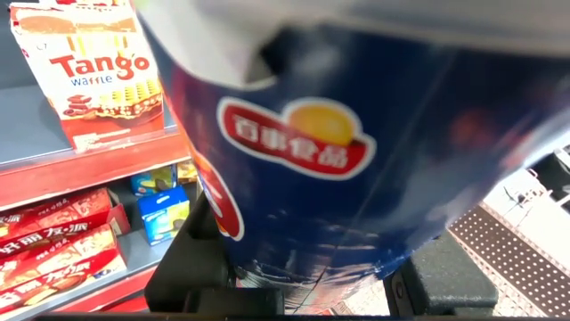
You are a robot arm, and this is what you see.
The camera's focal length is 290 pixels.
Prompt: Has the spot at (290, 79) got more than 5.7 cm of space between it and the camera? Return a boolean.
Response: False

Prompt: distance camera the spot at (112, 250)
Response: 55.0 cm.

Prompt: Which lies at the greater depth: the spot at (237, 105) or the spot at (44, 30)?
Response: The spot at (44, 30).

Prompt: For this image, determine the depth of the spot at (124, 61).
Response: 27.4 cm.

